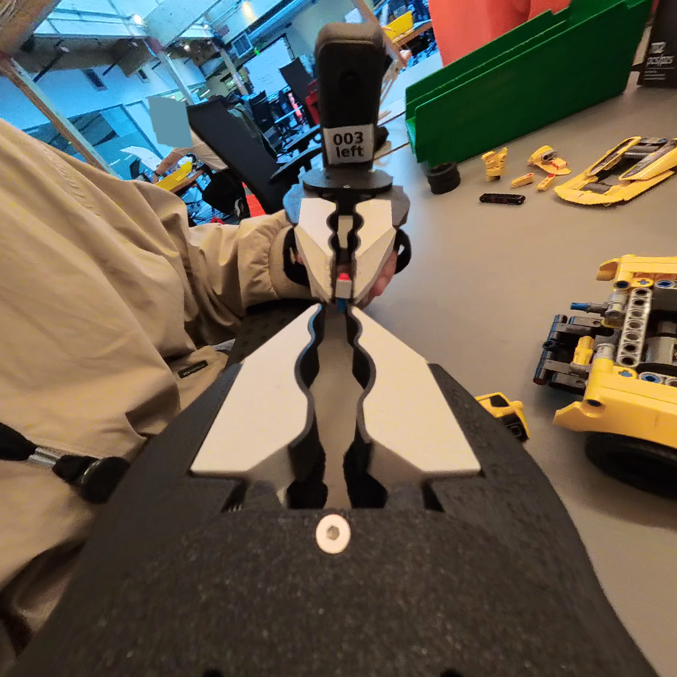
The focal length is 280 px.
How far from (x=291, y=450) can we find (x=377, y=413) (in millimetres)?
24

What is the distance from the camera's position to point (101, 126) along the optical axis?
15.919 ft

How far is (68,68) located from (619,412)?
24.556 ft

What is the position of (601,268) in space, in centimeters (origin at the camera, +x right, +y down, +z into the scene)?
(17.2, -4.6, 18.5)

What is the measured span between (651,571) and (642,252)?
0.734ft

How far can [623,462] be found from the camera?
0.139 m

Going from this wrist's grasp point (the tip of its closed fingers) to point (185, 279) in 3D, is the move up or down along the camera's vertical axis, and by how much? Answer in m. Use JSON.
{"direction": "up", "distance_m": 0.061}

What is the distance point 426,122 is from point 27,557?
24.74 inches

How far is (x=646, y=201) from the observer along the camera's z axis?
0.845 ft

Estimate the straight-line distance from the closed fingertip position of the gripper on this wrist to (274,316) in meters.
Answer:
0.216

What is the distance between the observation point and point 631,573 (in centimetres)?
12.5

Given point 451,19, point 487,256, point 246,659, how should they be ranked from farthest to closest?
point 451,19 → point 487,256 → point 246,659

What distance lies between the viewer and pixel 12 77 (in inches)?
147.67

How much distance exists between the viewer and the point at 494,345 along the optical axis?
0.226 m

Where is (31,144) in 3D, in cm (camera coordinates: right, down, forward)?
(-27.9, -17.6, 25.8)

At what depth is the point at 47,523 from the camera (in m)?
0.195

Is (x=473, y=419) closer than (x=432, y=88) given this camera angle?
Yes

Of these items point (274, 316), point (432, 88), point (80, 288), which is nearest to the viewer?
point (80, 288)

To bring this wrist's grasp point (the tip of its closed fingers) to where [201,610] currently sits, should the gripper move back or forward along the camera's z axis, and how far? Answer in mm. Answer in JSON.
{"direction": "back", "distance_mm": 111}

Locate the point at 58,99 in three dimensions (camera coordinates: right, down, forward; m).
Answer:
(-4.303, -3.659, 4.357)

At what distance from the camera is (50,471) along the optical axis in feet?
0.670

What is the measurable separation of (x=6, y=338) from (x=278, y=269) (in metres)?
0.225

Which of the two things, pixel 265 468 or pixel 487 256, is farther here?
pixel 487 256

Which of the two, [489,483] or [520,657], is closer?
[520,657]

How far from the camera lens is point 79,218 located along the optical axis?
10.18 inches

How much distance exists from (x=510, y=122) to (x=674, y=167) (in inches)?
9.20

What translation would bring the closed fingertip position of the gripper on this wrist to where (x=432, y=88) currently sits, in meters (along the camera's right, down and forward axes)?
(0.185, -0.474, 0.404)
